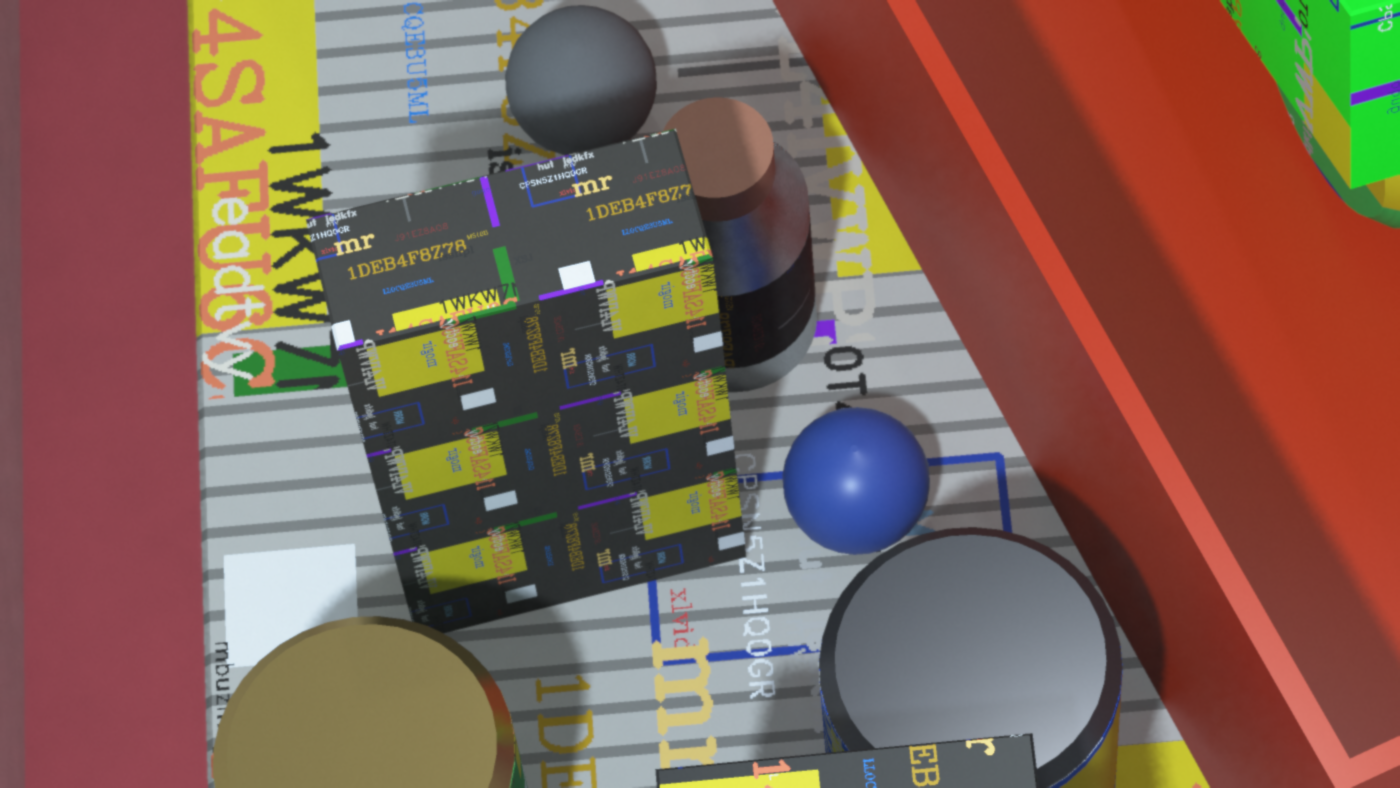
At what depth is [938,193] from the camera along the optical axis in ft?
4.113

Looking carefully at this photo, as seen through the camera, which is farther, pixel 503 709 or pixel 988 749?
pixel 503 709

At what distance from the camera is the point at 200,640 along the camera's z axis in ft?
7.497

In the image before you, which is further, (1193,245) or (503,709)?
(1193,245)

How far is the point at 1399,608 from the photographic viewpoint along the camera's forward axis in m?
1.258

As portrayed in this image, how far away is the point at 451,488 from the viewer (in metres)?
1.197

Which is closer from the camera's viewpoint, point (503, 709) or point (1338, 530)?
point (503, 709)

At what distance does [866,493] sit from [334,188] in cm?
19.4

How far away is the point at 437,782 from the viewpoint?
113.6cm

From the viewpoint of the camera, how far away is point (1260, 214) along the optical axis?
4.311ft

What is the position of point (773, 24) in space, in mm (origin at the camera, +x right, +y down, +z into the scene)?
(21, -106, 1354)

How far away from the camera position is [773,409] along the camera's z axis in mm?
1299

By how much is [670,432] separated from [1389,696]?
209 millimetres

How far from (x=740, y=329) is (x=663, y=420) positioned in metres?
0.081

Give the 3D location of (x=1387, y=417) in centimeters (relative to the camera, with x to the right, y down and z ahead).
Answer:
(18.8, 0.6, 128.4)

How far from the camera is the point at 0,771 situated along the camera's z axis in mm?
2192

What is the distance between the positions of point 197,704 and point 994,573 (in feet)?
3.825
